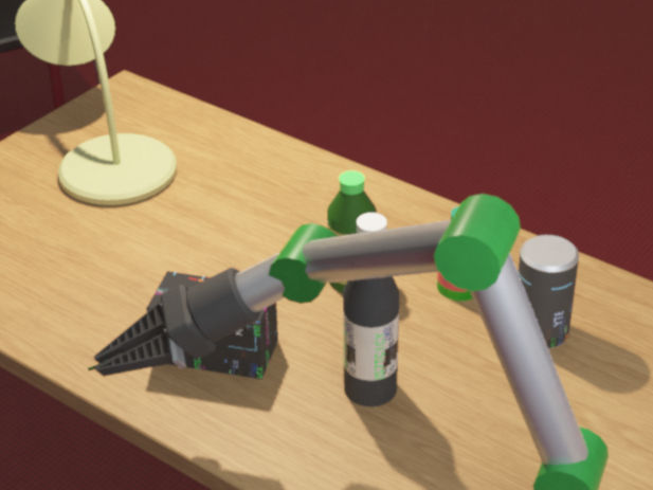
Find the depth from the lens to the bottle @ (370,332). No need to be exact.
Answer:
138cm.
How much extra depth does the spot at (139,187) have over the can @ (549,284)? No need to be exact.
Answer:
31cm.
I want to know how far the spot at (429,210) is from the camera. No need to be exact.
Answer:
174cm.
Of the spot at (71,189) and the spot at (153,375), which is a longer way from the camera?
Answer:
The spot at (71,189).
